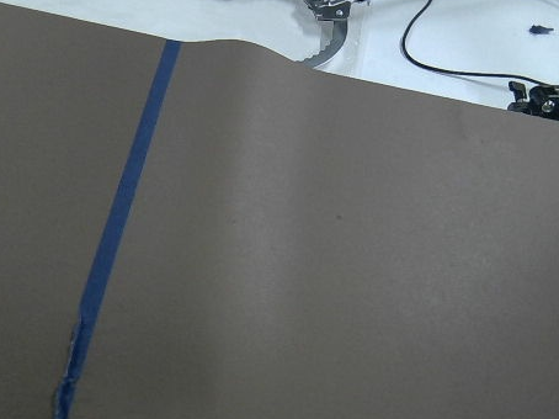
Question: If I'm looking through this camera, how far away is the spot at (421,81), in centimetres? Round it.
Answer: Depth: 56 centimetres.

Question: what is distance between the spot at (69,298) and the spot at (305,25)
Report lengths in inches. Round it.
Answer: Estimated: 15 inches.

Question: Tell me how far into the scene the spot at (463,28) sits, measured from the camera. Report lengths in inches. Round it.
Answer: Maybe 24 inches.

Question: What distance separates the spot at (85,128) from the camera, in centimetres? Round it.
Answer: The camera is 34 centimetres from the spot at (85,128).

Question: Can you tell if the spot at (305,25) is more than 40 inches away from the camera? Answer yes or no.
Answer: no

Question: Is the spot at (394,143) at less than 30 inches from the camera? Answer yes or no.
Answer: yes

